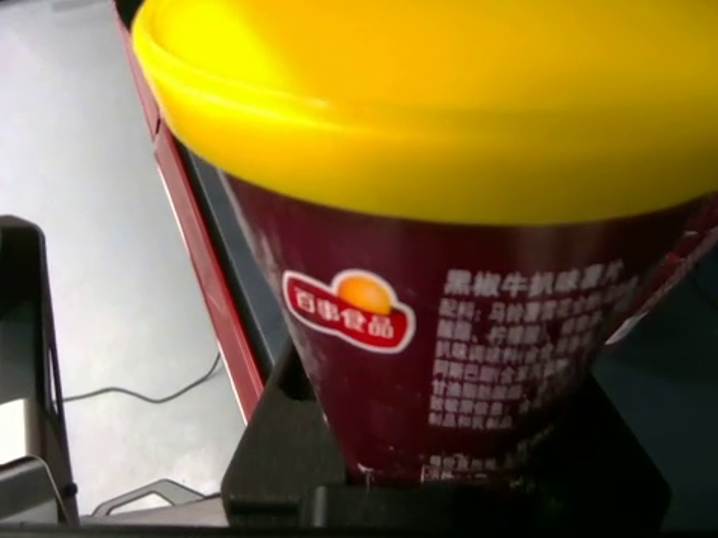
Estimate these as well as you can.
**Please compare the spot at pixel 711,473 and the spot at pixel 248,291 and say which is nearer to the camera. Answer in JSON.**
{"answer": "spot at pixel 711,473"}

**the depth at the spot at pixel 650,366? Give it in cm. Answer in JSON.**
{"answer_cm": 28.3}

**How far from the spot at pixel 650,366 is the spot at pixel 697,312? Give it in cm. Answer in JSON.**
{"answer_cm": 5.0}

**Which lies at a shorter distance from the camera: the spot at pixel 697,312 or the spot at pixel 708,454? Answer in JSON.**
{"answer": "spot at pixel 708,454"}

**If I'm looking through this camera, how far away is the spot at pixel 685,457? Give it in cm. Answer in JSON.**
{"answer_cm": 25.7}

